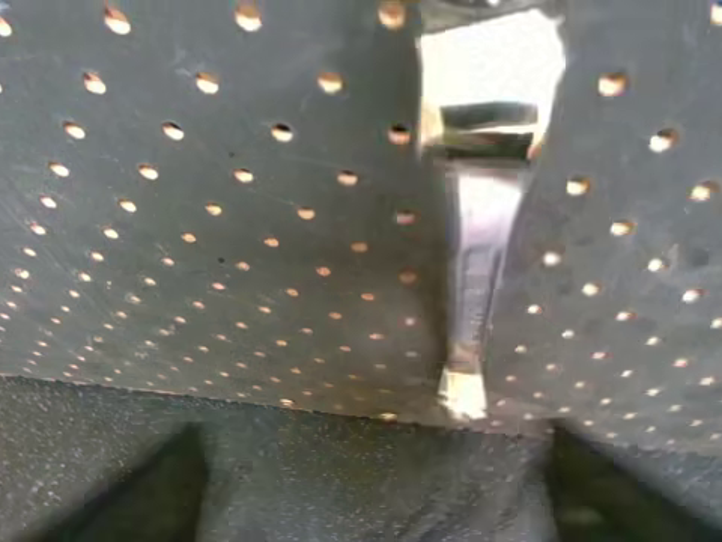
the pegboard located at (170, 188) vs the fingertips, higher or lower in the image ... higher
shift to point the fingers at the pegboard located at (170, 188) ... 2.1 inches left, 1.5 inches up
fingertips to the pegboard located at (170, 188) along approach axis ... 2.0 inches
